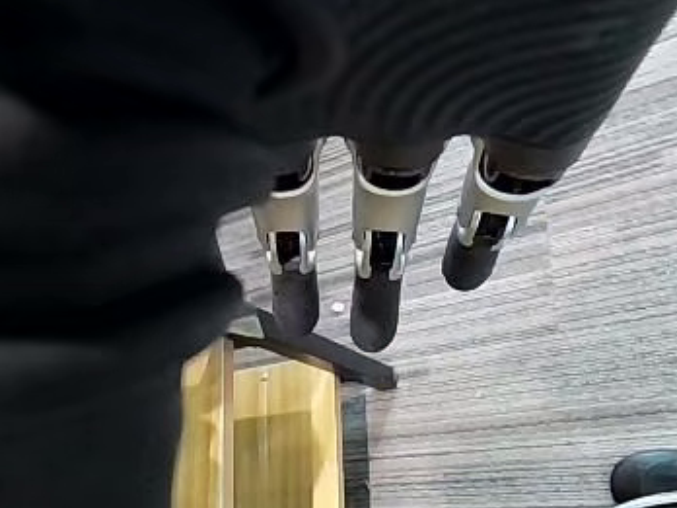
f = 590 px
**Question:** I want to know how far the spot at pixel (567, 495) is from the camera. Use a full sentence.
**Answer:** The spot at pixel (567, 495) lies at roughly 51.2 centimeters from the camera.

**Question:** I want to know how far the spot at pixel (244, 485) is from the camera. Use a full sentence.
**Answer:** The spot at pixel (244, 485) lies at roughly 57.1 centimeters from the camera.

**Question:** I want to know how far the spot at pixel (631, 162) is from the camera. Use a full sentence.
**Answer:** The spot at pixel (631, 162) lies at roughly 58.9 centimeters from the camera.

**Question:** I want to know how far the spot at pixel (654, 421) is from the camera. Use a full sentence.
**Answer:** The spot at pixel (654, 421) lies at roughly 49.9 centimeters from the camera.

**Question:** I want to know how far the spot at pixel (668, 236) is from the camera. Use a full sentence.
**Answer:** The spot at pixel (668, 236) lies at roughly 54.7 centimeters from the camera.

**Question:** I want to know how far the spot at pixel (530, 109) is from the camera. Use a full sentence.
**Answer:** The spot at pixel (530, 109) lies at roughly 8.3 centimeters from the camera.

